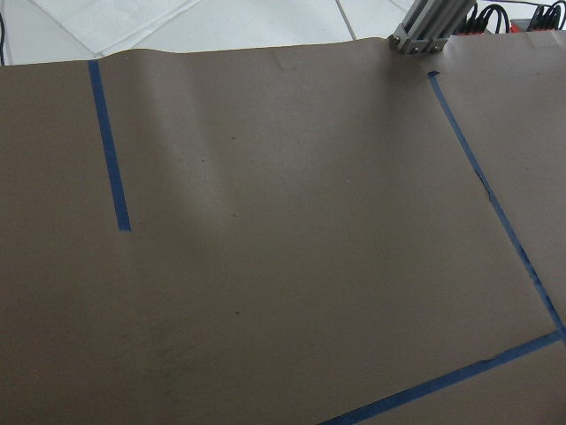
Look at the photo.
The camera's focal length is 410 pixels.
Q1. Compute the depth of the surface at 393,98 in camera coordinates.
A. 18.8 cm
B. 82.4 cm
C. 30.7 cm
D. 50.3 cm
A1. D. 50.3 cm

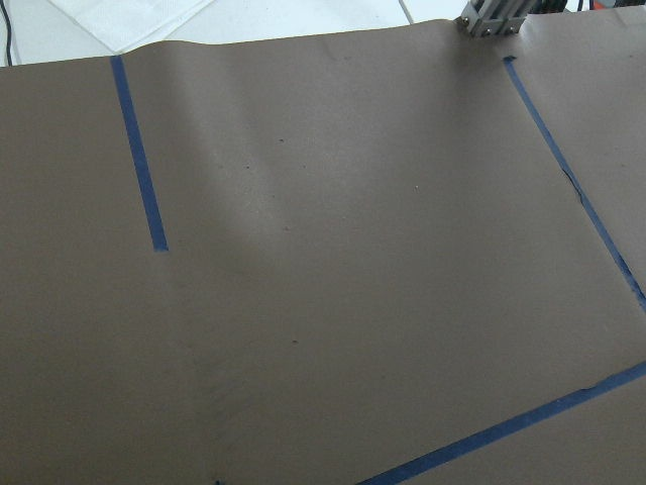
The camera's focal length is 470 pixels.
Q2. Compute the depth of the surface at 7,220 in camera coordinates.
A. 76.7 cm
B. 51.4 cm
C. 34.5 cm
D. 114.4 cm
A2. C. 34.5 cm

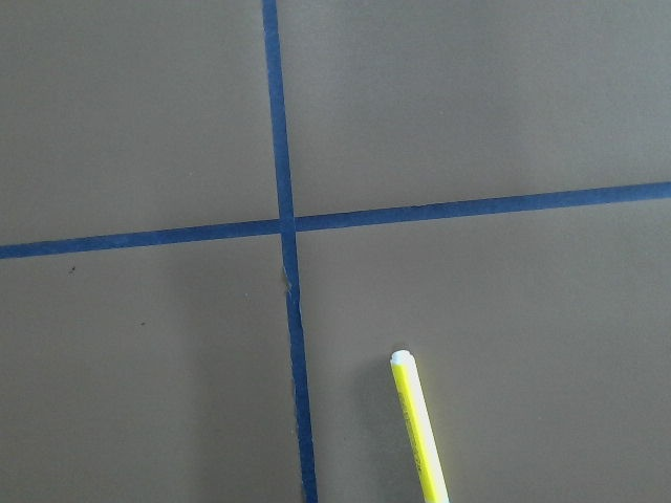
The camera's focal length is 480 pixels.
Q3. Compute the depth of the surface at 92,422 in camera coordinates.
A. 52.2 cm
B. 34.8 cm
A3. B. 34.8 cm

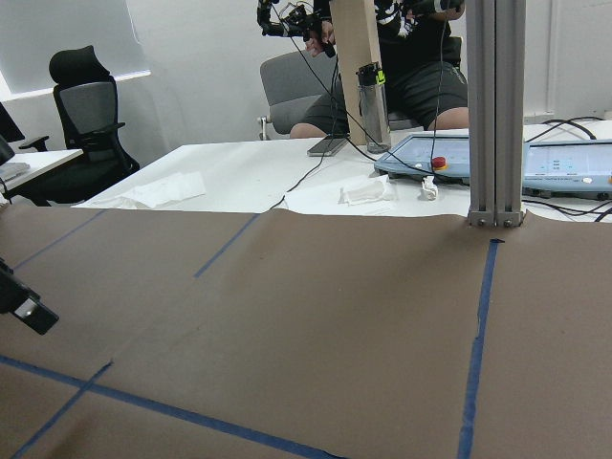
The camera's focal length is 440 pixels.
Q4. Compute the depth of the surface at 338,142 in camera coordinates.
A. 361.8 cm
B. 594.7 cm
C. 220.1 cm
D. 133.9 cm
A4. D. 133.9 cm

